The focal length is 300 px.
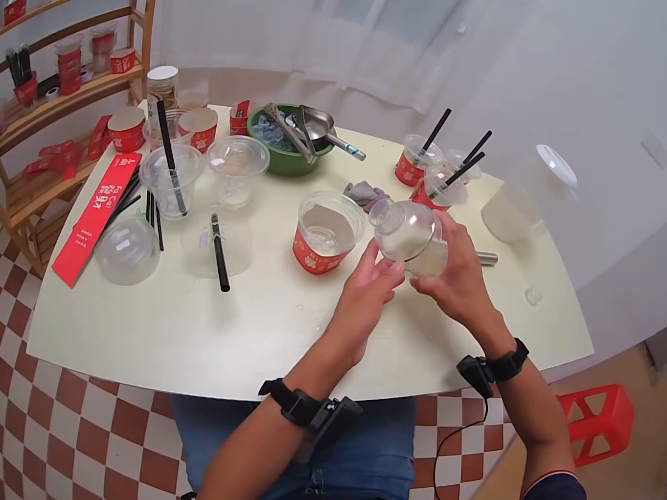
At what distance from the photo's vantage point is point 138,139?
46.5 centimetres

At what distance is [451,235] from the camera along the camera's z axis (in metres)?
0.367

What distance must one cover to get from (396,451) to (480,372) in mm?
305

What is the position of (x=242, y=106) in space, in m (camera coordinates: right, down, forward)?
(-0.192, -0.293, 0.552)

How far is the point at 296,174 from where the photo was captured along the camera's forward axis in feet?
1.835

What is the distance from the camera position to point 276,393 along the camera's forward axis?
0.295 m

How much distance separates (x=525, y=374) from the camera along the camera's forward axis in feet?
1.066

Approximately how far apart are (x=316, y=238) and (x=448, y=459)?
3.918 ft

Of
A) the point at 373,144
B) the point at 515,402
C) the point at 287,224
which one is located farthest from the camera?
the point at 373,144

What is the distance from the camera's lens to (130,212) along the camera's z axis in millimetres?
397

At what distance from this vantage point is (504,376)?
1.098 feet

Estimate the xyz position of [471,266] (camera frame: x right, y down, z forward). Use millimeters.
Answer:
(177, 20, 361)

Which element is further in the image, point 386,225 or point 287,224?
point 287,224

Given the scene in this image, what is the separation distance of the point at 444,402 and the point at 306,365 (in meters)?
1.170

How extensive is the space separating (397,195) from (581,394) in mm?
1669

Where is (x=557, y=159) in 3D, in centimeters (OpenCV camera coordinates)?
(49.5, -21.0, 51.4)

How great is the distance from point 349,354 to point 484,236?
21.37 inches

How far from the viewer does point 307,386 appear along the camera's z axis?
11.49 inches

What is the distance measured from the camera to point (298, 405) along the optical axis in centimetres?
28.6

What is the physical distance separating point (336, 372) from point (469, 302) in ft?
0.636

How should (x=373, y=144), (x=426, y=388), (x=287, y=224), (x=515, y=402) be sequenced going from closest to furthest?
1. (x=515, y=402)
2. (x=426, y=388)
3. (x=287, y=224)
4. (x=373, y=144)

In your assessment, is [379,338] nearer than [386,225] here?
No
